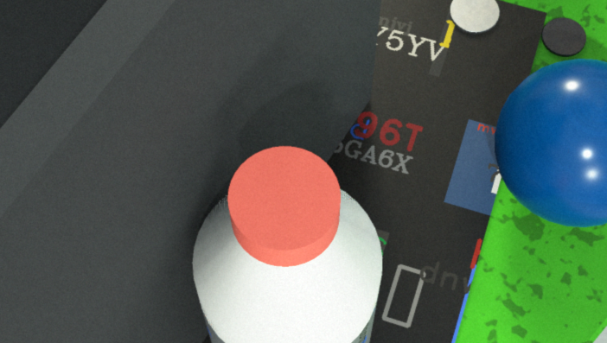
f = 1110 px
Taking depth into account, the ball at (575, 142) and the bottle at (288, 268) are 15.4 centimetres apart.
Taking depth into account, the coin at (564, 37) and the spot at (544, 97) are 9.0 centimetres apart.
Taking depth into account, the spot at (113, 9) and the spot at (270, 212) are 7.2 centimetres apart.
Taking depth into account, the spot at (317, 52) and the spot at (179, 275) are 8.9 centimetres apart.
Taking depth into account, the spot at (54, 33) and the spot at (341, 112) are 14.2 centimetres apart.
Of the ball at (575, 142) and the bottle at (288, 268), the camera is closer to the bottle.
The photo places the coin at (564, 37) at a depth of 50.3 centimetres.
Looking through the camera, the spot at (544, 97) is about 42.3 centimetres away.
